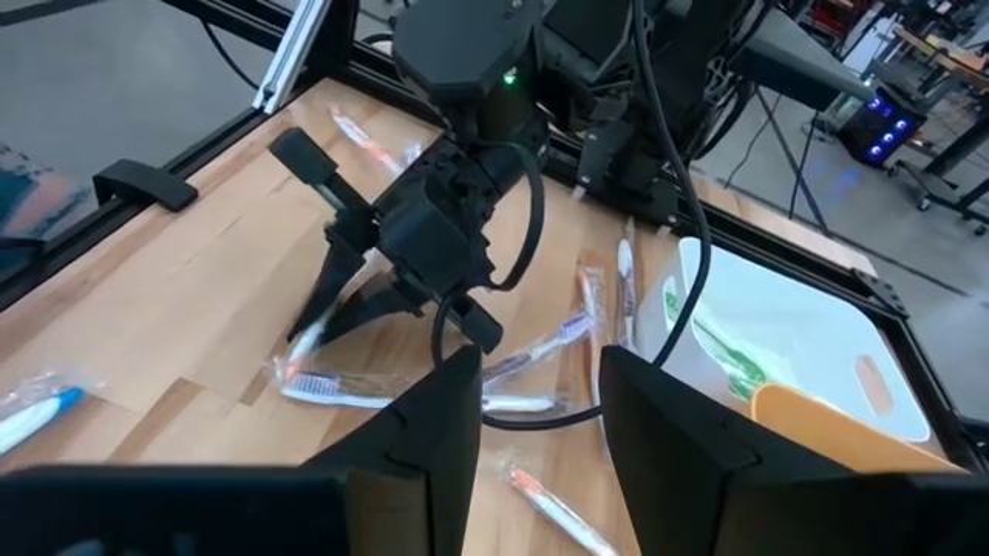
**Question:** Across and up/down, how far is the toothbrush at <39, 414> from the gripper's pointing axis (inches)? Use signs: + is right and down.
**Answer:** [-9.1, 3.5]

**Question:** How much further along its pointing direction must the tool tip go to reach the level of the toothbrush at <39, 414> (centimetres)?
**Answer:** 10.5

